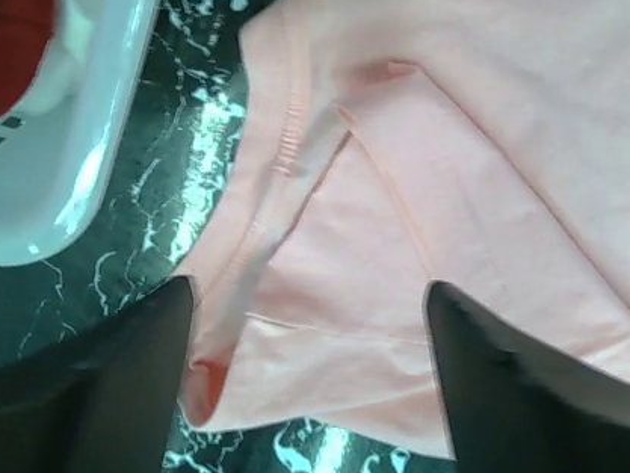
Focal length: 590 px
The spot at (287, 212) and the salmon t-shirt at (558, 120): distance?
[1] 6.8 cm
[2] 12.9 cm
2
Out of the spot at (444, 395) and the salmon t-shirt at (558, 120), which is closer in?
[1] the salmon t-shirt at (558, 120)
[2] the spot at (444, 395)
2
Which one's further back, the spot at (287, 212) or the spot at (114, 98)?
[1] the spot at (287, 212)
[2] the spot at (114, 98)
1
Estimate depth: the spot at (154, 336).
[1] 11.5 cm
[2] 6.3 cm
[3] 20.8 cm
1
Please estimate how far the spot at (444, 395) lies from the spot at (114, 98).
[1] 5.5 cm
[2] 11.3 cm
2
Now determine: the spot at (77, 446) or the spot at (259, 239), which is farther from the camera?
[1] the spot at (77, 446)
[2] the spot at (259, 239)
2
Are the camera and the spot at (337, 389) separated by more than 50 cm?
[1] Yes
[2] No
2
